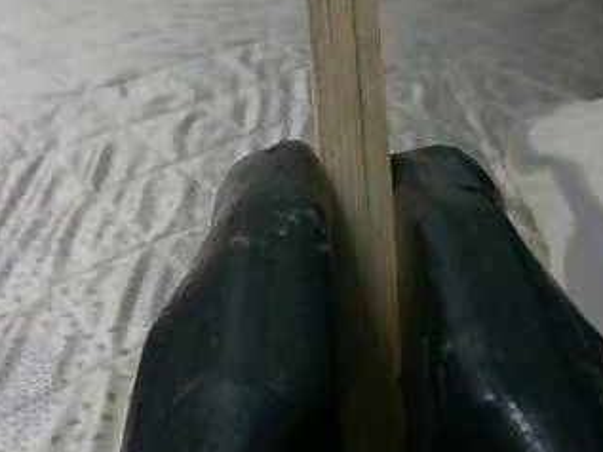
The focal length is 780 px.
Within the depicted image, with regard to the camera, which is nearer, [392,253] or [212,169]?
[392,253]

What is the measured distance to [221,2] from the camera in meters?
1.131

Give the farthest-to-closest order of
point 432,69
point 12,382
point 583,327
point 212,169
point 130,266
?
point 432,69, point 212,169, point 130,266, point 12,382, point 583,327

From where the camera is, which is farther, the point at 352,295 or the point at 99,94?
the point at 99,94

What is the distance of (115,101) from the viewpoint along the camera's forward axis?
888 mm

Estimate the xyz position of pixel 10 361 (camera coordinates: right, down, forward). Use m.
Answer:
(-0.214, 0.098, 0.581)

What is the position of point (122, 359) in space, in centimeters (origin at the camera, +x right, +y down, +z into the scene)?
(-13.3, 9.8, 58.9)

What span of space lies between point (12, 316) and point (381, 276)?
591mm

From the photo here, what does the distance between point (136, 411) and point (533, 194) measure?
68.0 cm

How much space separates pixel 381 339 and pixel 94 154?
0.760 m

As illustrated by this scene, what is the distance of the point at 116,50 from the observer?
3.250ft

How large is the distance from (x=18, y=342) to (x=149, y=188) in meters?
0.214

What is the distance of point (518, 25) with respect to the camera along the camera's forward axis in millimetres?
1123

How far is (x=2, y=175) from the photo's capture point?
2.499ft

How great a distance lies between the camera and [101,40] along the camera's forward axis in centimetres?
100.8

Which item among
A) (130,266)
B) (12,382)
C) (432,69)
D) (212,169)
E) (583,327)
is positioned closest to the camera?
(583,327)

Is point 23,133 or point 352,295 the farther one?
point 23,133

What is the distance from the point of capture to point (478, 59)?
40.51 inches

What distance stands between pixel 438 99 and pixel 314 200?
886 mm

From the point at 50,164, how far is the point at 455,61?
21.32 inches

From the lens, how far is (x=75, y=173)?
77.2 cm

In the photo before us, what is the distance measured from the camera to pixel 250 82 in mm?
940

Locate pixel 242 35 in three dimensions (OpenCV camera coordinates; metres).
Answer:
(-0.084, -0.265, 1.049)
